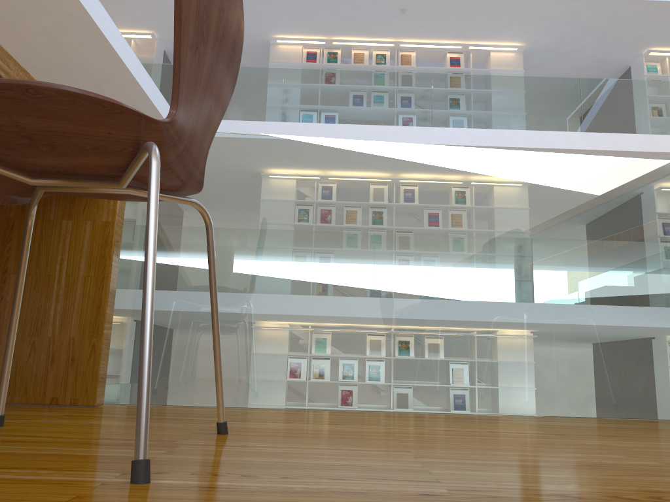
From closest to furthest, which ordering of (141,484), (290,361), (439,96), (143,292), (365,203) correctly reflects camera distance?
(141,484), (143,292), (290,361), (365,203), (439,96)

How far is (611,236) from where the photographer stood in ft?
5.59

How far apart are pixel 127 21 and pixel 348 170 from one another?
7.63 meters

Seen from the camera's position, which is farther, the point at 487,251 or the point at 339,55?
the point at 339,55

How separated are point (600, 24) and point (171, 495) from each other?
879 cm

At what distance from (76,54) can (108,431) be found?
5298 mm

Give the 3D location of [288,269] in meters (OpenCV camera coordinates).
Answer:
(-0.13, 0.05, 1.60)

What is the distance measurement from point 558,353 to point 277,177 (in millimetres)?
931

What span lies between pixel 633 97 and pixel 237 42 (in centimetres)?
739

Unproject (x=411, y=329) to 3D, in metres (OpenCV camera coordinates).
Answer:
(0.21, 0.22, 1.60)

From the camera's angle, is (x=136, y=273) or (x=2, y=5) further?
(x=2, y=5)

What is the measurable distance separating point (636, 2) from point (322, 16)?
3995 millimetres

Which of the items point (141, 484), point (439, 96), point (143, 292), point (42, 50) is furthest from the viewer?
point (439, 96)

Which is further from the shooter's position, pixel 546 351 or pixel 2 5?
pixel 2 5

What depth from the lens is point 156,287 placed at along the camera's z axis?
5.12ft

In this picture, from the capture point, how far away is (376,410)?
1.55 m

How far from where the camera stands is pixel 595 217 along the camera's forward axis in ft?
5.61

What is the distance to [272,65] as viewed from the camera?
8343mm

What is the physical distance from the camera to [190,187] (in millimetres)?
893

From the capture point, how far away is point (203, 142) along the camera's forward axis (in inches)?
34.1

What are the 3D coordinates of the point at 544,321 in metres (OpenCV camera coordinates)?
(0.59, 0.20, 1.63)

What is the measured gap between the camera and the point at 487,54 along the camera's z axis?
8.51 m

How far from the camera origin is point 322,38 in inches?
325
